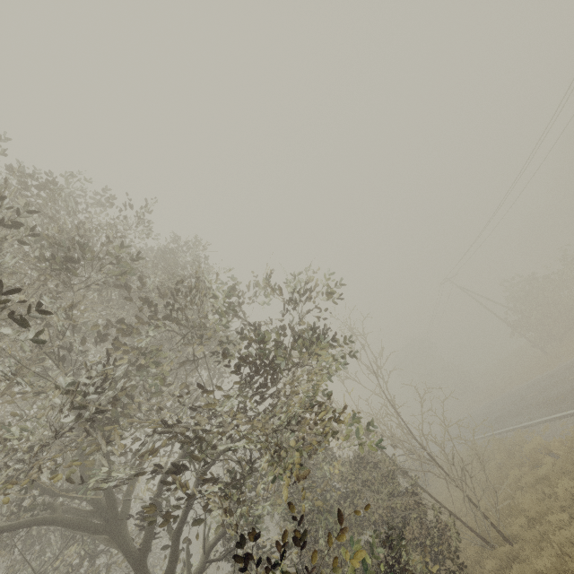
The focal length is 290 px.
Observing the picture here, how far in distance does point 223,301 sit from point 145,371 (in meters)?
1.88

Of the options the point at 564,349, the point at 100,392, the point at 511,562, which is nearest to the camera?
the point at 100,392

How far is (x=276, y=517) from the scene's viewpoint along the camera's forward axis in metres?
23.8

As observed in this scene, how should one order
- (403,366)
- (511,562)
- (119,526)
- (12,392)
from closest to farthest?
(12,392) < (119,526) < (511,562) < (403,366)

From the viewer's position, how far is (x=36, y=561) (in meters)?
7.18

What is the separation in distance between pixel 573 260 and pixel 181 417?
1361 inches

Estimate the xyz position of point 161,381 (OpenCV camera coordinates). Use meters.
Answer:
(-2.12, 1.60, 4.86)

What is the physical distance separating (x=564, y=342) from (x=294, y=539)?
3370 cm

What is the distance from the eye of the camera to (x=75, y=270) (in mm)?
4746

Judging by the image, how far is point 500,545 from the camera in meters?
9.51

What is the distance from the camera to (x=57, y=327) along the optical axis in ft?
16.4

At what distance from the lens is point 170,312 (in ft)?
17.8

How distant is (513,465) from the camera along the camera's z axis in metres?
13.0

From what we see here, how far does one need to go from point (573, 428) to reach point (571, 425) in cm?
86

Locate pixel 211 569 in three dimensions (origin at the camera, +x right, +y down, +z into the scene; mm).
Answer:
(-4720, 17568, 17875)

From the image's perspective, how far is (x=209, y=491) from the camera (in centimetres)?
450

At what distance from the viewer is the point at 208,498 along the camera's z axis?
4957mm

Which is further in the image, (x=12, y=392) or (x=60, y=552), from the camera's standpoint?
(x=60, y=552)

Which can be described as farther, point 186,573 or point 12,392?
point 186,573

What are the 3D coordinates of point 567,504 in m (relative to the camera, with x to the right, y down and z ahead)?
(8.38, 6.51, 8.59)

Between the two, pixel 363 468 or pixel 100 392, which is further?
pixel 363 468

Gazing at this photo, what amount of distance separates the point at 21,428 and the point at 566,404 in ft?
69.4
